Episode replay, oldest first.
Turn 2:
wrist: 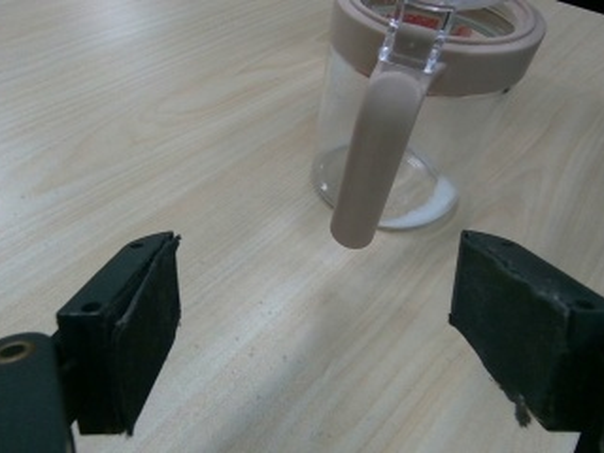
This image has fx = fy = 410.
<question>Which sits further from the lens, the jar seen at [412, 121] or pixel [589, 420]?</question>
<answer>jar seen at [412, 121]</answer>
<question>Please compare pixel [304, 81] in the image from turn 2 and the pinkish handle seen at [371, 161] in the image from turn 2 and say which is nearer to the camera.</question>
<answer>pinkish handle seen at [371, 161] in the image from turn 2</answer>
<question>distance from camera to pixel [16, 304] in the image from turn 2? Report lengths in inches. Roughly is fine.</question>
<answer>6</answer>
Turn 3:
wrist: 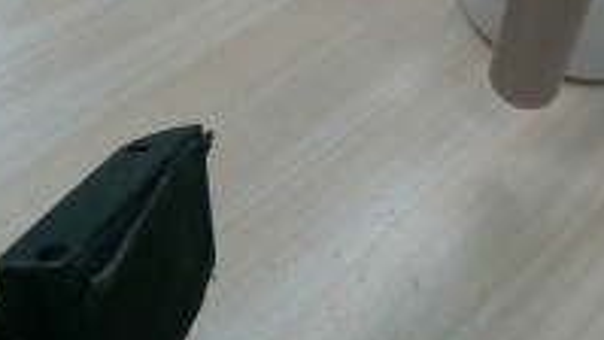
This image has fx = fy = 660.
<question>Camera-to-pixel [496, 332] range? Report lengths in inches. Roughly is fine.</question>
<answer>6</answer>
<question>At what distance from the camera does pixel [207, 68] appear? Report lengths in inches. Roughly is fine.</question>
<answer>8</answer>
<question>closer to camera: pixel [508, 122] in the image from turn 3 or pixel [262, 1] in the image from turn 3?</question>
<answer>pixel [508, 122] in the image from turn 3</answer>
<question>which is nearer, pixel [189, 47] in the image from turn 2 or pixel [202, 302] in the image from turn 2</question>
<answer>pixel [202, 302] in the image from turn 2</answer>
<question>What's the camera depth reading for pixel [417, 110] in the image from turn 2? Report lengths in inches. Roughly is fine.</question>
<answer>5</answer>
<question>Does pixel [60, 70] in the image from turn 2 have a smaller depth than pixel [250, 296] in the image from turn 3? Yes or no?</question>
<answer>no</answer>
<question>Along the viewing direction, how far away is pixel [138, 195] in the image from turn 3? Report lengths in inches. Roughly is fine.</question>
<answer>3</answer>
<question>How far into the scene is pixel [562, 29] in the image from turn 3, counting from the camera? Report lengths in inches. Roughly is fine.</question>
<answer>5</answer>
